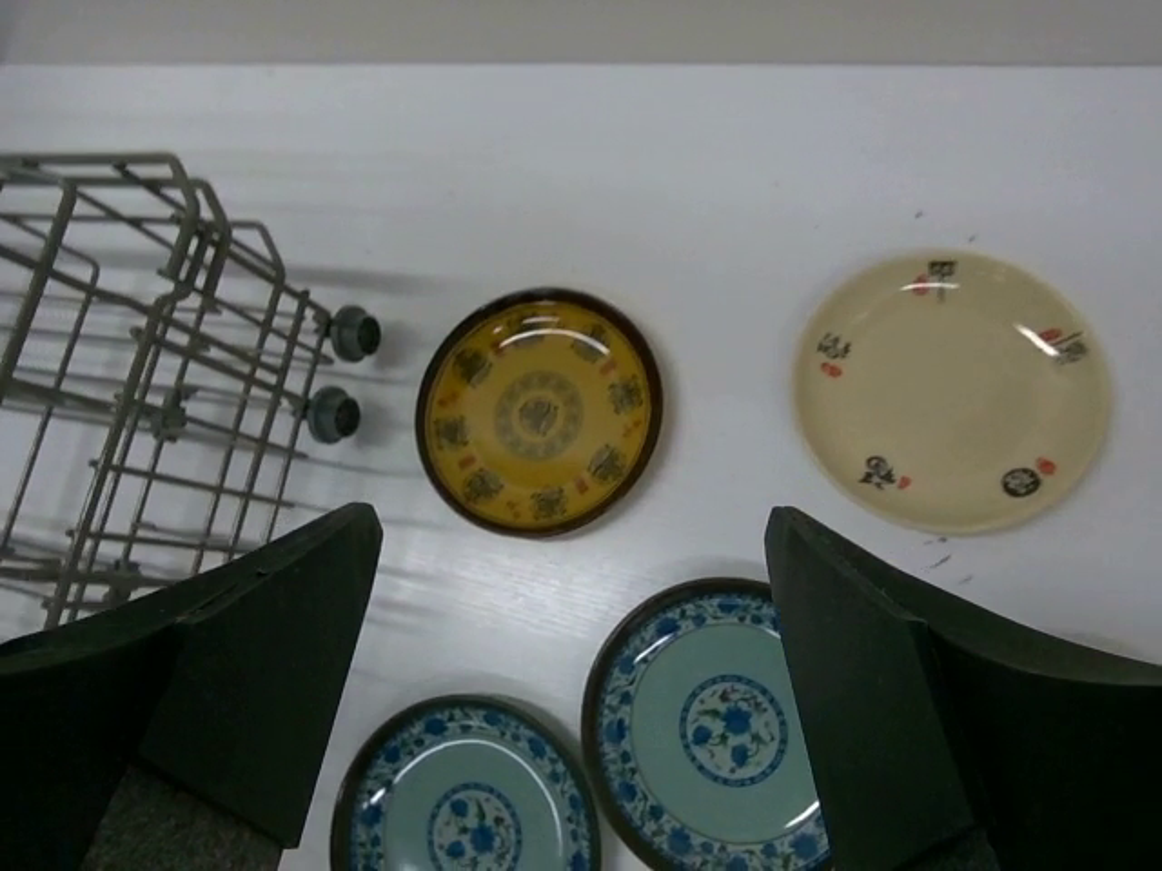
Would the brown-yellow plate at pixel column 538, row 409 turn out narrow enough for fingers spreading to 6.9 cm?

No.

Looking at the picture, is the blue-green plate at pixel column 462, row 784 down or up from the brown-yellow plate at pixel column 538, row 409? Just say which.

Down.

